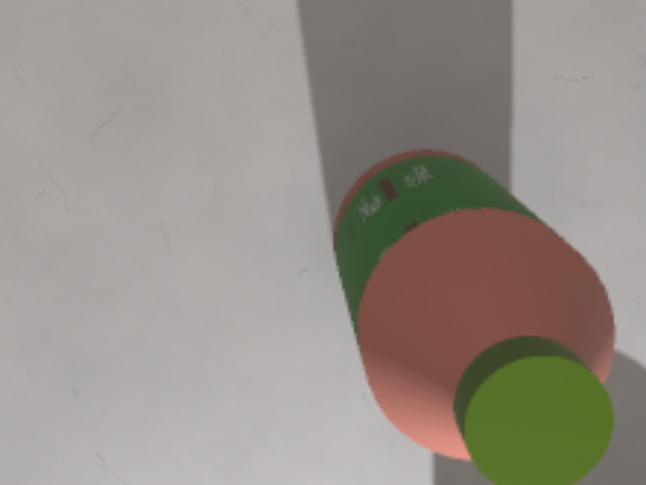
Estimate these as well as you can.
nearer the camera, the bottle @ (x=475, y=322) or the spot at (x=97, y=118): The bottle @ (x=475, y=322)
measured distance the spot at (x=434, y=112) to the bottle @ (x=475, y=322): 14.9 centimeters
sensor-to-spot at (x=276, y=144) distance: 38.1 centimeters
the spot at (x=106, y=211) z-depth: 38.3 centimeters
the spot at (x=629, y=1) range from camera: 37.8 centimeters
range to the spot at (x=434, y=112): 38.2 centimeters
